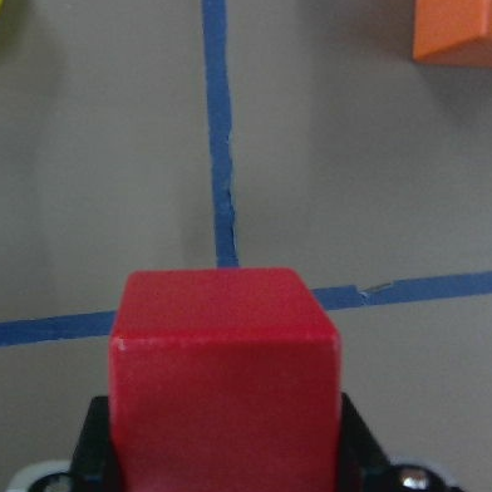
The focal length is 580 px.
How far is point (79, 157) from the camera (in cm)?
23.3
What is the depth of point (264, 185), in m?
0.240
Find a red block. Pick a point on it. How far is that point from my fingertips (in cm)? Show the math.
Where the fingertips would meet: at (216, 425), depth ~ 16.0 cm
Red block: at (225, 364), depth ~ 12.6 cm
Forward = object depth - fingertip depth = 12.6 - 16.0 = -3.4 cm
Right of the fingertips ~ -0.1 cm
Down from the fingertips ~ -2.6 cm
Straight-line distance = sqrt(forward**2 + right**2 + down**2) = sqrt((-3.4)**2 + (-0.1)**2 + (-2.6)**2) = 4.3 cm
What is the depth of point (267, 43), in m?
0.236
